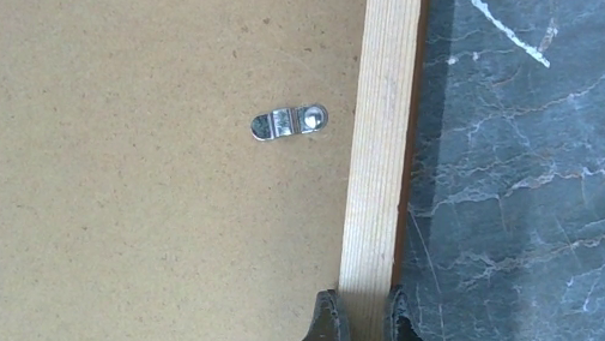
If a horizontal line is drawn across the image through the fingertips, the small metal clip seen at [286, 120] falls above it.
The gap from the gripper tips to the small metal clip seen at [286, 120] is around 6.0 centimeters.
